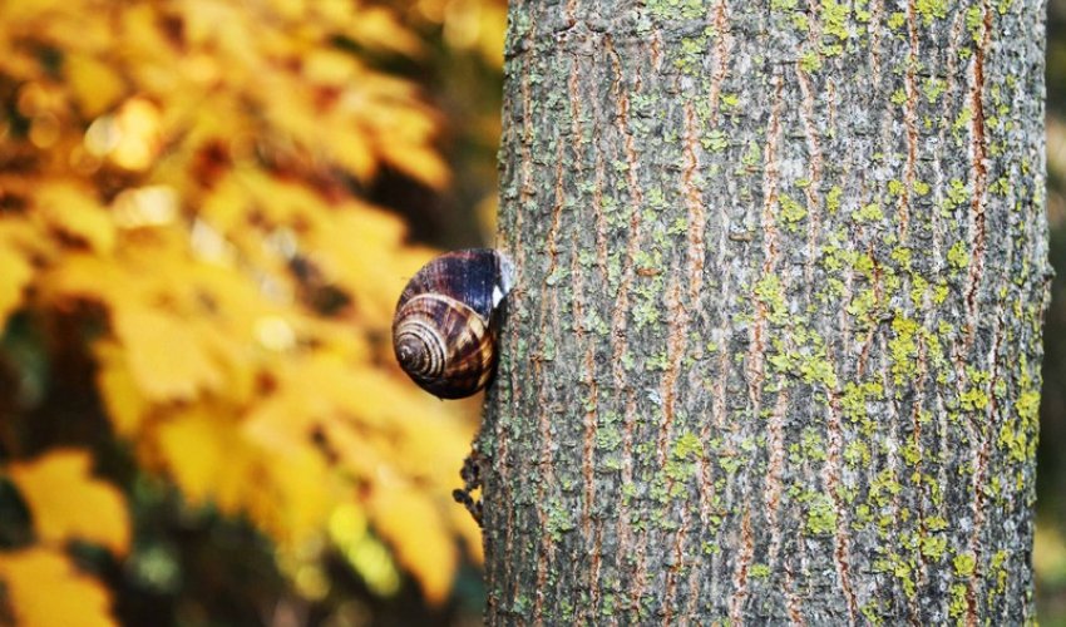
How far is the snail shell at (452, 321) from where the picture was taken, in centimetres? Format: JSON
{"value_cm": 35.8}
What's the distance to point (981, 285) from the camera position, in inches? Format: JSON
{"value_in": 13.1}
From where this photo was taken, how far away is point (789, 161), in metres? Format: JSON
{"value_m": 0.328}
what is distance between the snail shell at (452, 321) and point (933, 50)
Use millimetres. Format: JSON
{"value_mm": 129}
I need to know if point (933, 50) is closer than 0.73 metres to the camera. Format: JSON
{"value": true}
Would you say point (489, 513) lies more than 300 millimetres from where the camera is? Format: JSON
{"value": true}
